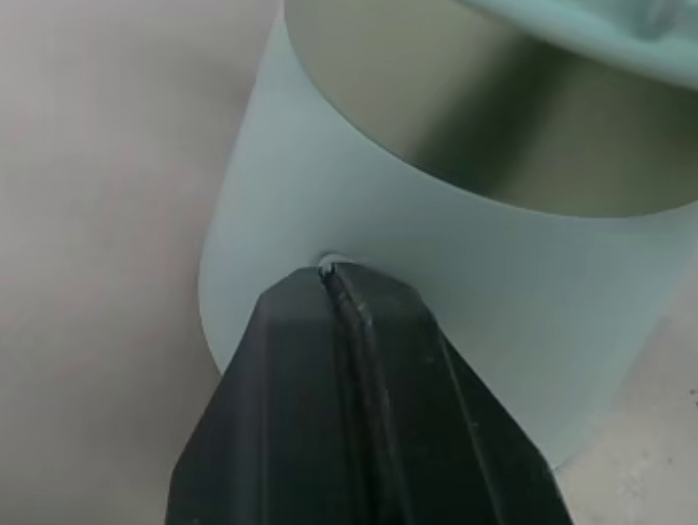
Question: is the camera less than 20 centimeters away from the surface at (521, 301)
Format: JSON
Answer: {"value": true}

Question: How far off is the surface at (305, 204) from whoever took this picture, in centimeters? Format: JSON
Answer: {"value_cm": 9.9}

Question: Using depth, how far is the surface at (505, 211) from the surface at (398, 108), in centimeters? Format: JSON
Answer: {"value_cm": 1.6}

